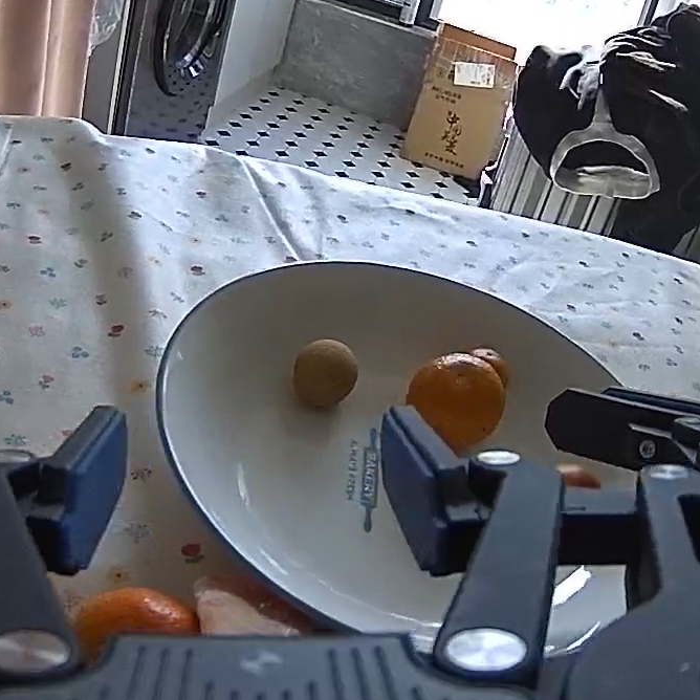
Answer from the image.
[request] Which side of the large dimpled orange mandarin at <454, 392>, right or left as the camera sees it, would you poke so that it slides farther from the dull green-brown fruit at <326, 369>?
(1) left
(2) right
[reply] (1)
[request] If you walked around to the far side and faced the camera, would the dull green-brown fruit at <326, 369> be on your left or right relative to the large dimpled orange mandarin at <454, 392>?
(1) right
(2) left
[reply] (1)
